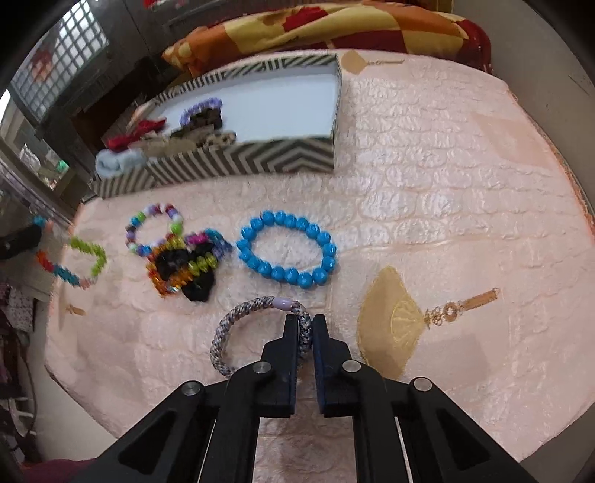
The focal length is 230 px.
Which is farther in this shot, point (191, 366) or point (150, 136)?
point (150, 136)

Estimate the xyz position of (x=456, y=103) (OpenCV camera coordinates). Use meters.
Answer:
(0.216, -0.221, 0.201)

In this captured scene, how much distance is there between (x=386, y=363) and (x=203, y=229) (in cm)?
16.3

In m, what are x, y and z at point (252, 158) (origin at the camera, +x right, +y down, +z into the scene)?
(-0.037, -0.082, 0.163)

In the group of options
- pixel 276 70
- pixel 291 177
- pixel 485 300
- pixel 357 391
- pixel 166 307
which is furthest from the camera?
pixel 276 70

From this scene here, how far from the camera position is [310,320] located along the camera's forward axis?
0.12m

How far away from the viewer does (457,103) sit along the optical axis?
0.20 m

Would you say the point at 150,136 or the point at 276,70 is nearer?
the point at 150,136

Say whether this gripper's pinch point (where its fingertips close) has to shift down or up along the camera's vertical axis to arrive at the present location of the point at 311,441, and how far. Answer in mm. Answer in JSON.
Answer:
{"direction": "down", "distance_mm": 69}

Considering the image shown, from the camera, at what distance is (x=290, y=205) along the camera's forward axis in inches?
6.56

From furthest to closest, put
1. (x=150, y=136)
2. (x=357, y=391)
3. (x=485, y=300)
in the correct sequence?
1. (x=150, y=136)
2. (x=485, y=300)
3. (x=357, y=391)

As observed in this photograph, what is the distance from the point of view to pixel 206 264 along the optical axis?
0.463 feet

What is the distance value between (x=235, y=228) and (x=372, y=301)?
0.11m

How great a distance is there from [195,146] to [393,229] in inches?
7.09

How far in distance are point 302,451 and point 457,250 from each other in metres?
0.17

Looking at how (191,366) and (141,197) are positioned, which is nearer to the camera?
(191,366)

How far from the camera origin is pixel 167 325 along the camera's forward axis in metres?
0.14

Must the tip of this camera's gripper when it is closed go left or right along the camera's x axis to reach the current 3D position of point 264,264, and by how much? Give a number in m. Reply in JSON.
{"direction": "left", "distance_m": 0.023}

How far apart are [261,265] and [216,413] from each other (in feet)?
0.32

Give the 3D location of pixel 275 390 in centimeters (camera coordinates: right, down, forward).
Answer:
(-0.8, 4.3, 6.8)

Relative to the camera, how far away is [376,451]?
0.04 meters

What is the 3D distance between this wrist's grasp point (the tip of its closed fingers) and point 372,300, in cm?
4.4

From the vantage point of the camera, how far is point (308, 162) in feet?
0.54

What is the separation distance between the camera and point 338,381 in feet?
0.24

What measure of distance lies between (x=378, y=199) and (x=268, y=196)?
0.275 ft

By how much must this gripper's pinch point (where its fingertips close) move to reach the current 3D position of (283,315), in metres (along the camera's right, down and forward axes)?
(-0.011, -0.005, 0.007)

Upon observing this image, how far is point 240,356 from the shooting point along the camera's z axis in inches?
5.10
